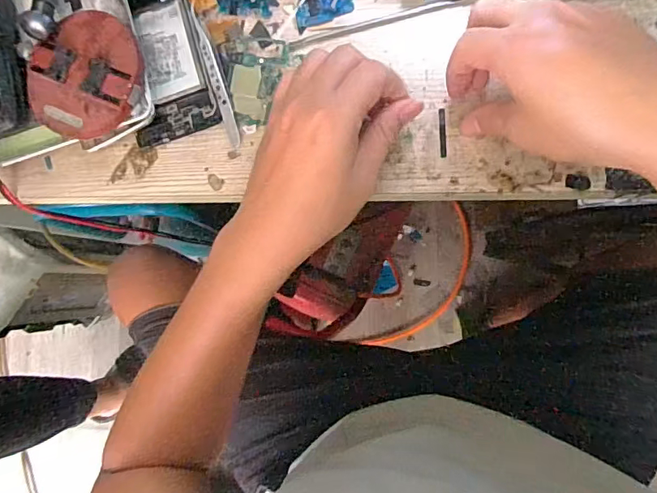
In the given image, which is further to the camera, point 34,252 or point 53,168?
point 34,252

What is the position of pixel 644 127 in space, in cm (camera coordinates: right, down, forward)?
(15.6, -5.8, 24.4)

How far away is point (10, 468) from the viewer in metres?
1.14

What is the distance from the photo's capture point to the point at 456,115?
361 millimetres

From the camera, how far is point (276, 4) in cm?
38.9

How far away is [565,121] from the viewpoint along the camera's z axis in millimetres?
261

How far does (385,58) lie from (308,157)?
0.13m

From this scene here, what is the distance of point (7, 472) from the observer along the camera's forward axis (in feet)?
3.70

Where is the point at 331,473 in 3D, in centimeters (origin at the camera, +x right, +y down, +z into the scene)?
(0.2, 16.4, 35.9)

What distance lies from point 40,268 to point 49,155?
0.56 meters

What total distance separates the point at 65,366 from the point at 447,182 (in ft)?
3.84

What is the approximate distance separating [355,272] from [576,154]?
586 mm

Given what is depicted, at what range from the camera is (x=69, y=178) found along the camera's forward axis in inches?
16.27

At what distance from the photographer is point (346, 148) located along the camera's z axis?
30.3cm

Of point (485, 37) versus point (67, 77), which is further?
point (67, 77)

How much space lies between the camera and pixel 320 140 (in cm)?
29.6

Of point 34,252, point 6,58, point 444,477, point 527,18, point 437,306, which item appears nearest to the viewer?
point 527,18

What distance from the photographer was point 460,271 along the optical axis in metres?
1.06

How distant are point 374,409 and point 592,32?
0.40 meters

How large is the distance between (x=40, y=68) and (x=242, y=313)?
251 mm

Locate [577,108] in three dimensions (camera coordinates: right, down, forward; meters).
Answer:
(0.128, -0.071, 0.255)

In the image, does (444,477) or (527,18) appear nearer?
(527,18)

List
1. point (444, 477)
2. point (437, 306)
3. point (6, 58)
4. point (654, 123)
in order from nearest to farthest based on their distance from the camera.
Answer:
point (654, 123) → point (444, 477) → point (6, 58) → point (437, 306)
